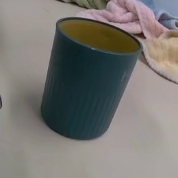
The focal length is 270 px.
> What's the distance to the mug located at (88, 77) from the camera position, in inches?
9.0 inches
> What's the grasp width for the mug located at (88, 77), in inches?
2.9 inches
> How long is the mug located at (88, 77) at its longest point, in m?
0.122 meters
